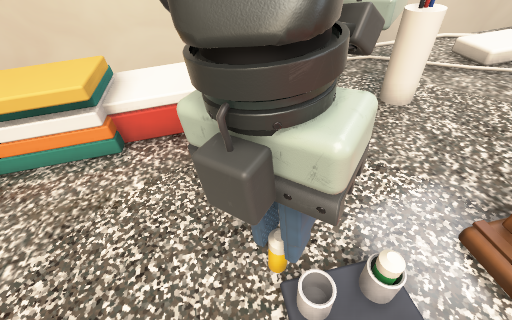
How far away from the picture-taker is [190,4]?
0.264 ft

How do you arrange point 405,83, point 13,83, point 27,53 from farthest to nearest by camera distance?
point 27,53
point 405,83
point 13,83

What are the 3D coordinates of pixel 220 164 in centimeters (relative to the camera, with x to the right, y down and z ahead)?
(-1.5, 0.2, 10.4)

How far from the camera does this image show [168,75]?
447 millimetres

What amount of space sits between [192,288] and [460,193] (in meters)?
0.329

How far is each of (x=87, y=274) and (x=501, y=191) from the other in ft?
1.592

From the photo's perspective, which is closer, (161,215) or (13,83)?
(161,215)

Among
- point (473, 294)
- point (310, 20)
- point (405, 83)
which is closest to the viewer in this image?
point (310, 20)

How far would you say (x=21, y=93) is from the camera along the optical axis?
32.5 centimetres

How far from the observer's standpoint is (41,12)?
102.3cm

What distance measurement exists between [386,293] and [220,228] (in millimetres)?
176

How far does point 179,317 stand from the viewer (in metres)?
0.229

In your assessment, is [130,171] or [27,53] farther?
[27,53]

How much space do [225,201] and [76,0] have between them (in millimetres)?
1334

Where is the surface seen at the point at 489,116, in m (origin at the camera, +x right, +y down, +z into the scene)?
(0.384, -0.072, 0.411)

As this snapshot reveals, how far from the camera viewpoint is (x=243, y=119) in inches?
3.89

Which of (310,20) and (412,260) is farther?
(412,260)

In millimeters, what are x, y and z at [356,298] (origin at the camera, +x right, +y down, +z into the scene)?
(89, 123, 222)

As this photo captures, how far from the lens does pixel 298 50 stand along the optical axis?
3.39 inches

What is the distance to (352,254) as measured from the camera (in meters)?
0.260

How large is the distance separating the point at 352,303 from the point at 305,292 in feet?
0.135

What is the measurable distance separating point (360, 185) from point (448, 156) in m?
0.142

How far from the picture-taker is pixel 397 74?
0.423 m
